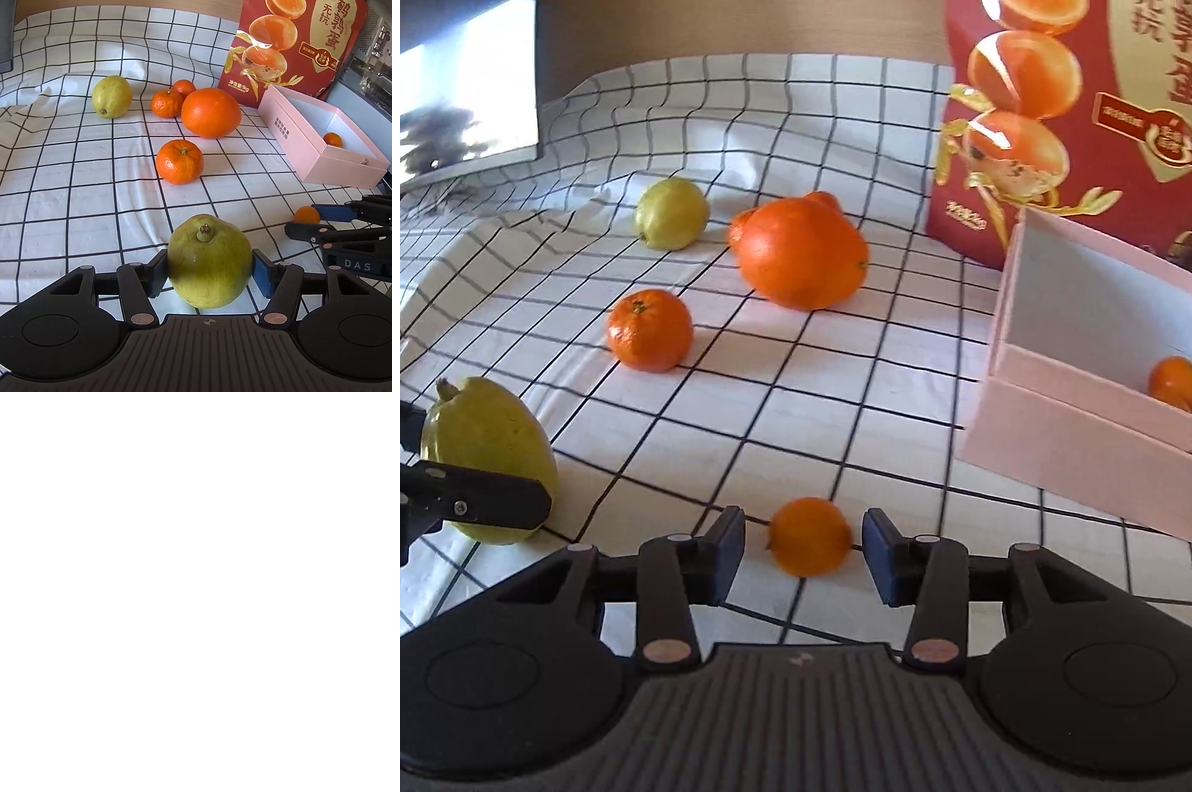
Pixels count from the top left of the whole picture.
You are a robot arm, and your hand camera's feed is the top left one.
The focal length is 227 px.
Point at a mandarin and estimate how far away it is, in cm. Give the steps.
Pixel: (179, 162)
Edge pixels: (155, 162), (203, 162)
Apparent size = 203 − 155 = 48 px
Real size ≈ 4.8 cm
Depth = focal length × real size ÷ apparent size = 227 × 4.8 ÷ 48 = 22.7 cm
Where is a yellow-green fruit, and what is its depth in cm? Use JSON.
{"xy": [112, 96], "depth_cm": 25.3}
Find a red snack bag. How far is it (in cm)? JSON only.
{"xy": [292, 45], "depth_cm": 32.1}
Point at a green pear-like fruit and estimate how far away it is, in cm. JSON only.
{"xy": [208, 256], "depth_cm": 11.2}
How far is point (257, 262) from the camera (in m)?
0.12
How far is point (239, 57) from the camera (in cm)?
35.8
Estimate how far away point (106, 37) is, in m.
0.29
